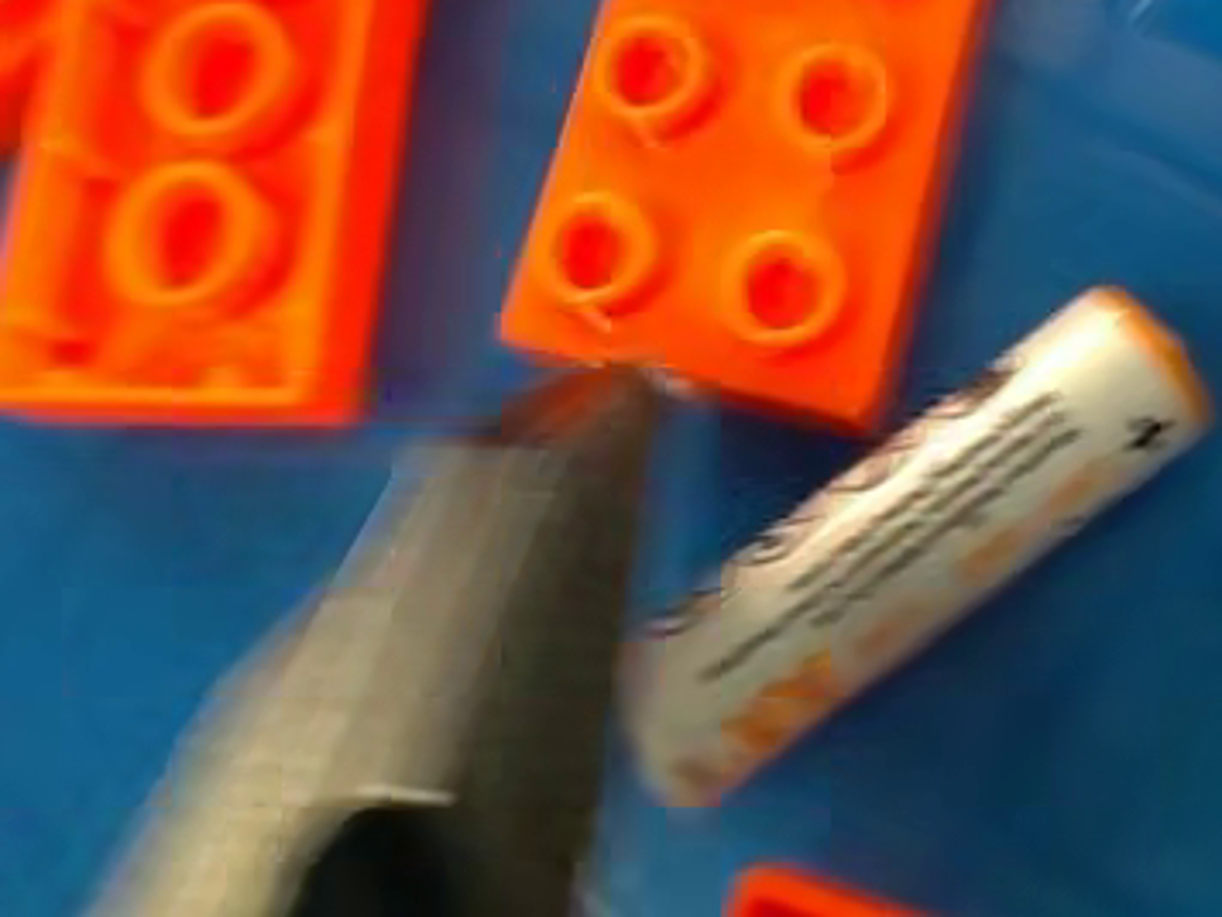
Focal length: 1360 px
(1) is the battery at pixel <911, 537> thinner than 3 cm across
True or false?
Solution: true
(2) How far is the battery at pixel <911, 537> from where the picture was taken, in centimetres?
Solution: 9.9
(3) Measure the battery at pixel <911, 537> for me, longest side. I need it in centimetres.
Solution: 5.1
